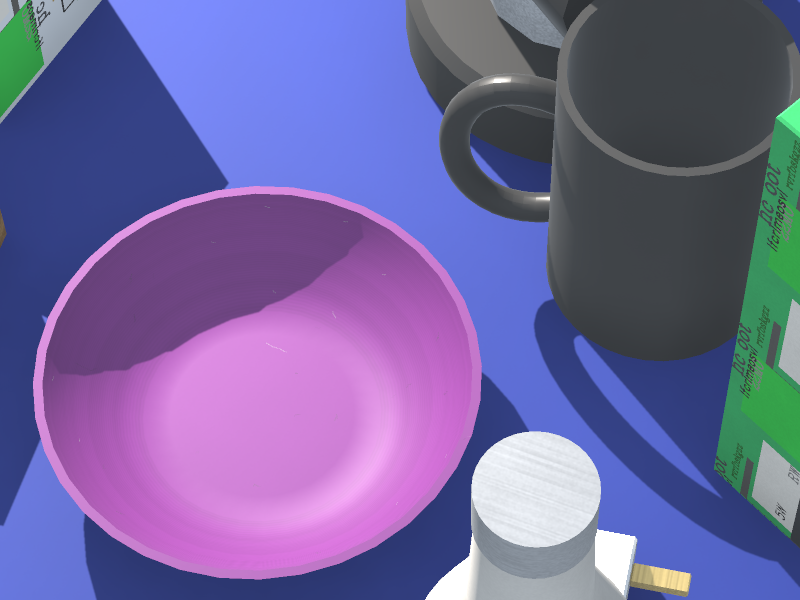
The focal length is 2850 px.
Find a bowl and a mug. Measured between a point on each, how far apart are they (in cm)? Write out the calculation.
Bowl: at (257, 382), depth ≈ 93.4 cm
Mug: at (624, 214), depth ≈ 87.0 cm
Gap in the image plane ≈ 12.7 cm
Depth gap = 93.4 - 87.0 = 6.4 cm
Straight-line distance = √(gap in the image plane² + depth gap²) = √(12.7² + 6.4²) = 14.2 cm
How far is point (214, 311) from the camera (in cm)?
94.7
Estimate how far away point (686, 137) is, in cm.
95.2
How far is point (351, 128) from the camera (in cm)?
99.0
